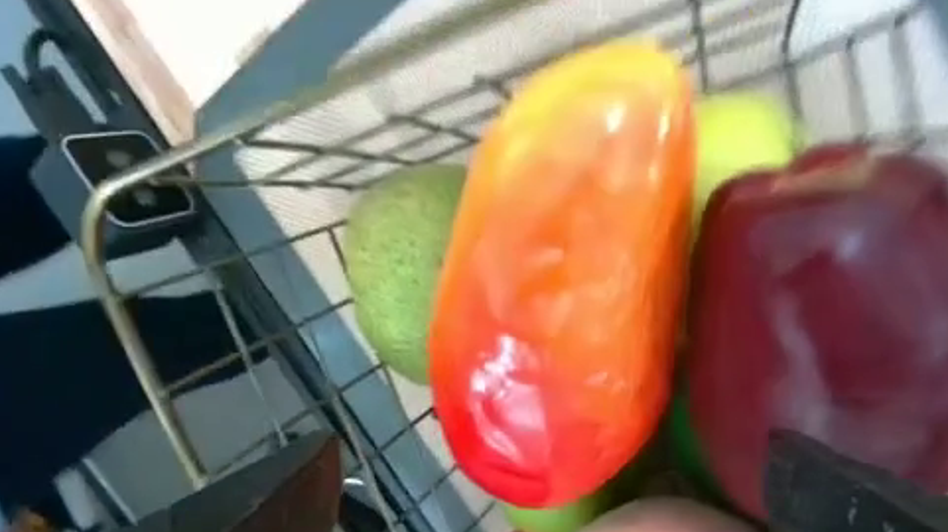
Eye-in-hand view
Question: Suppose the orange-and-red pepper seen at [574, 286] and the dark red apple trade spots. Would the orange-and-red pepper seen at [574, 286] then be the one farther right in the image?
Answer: Yes

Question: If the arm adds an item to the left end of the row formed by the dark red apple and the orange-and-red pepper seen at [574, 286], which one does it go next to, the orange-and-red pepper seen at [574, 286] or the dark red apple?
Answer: The orange-and-red pepper

